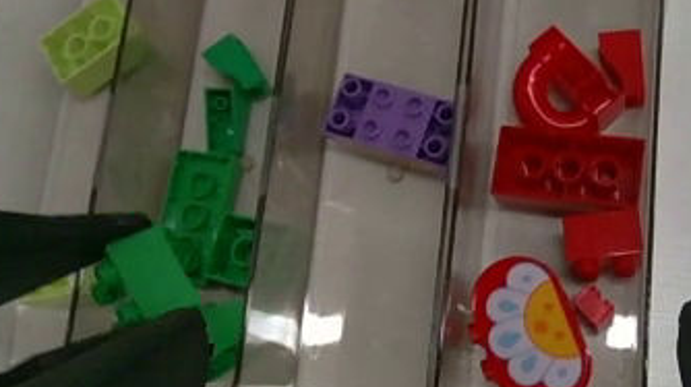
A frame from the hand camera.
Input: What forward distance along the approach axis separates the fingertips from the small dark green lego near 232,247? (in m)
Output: 0.155 m
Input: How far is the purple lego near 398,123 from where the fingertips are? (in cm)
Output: 23.6 cm
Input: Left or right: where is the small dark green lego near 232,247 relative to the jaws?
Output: Left
